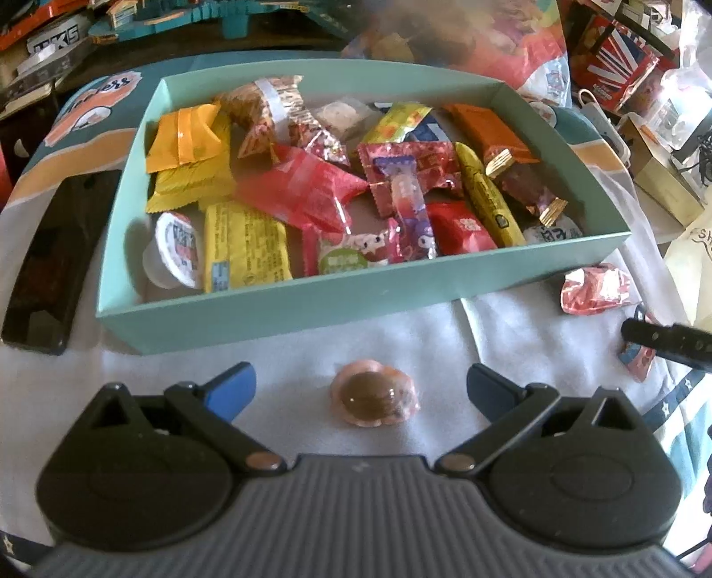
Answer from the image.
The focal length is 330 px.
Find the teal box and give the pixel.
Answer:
(356, 307)
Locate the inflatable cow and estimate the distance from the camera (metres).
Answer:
I can't spot any inflatable cow.
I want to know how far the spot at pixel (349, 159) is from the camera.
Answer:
Maybe 0.246 meters.
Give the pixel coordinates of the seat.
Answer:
No seat in view, so I can't say.
